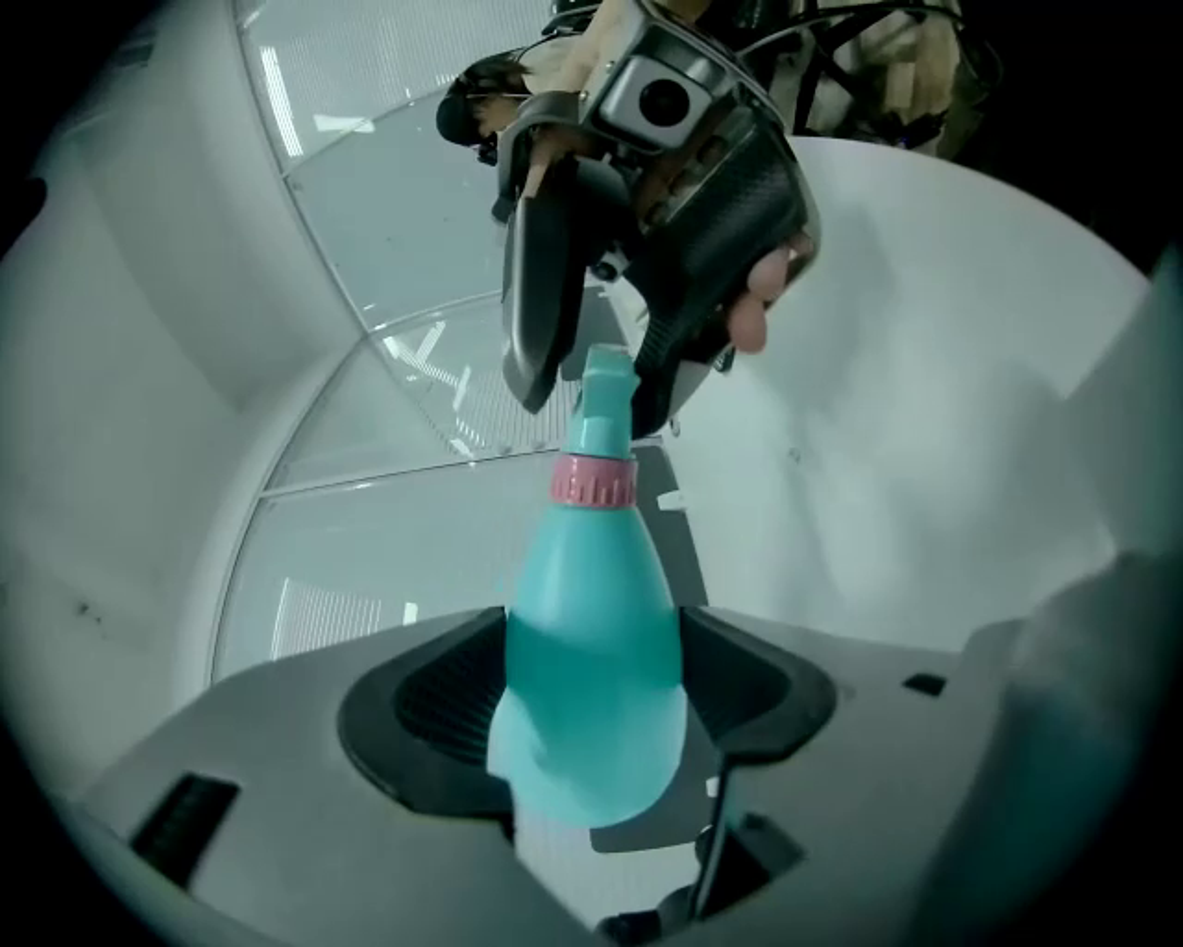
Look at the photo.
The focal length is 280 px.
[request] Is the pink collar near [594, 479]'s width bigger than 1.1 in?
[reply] no
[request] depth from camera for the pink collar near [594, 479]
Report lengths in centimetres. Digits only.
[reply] 7.8
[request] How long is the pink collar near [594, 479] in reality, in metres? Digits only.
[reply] 0.025
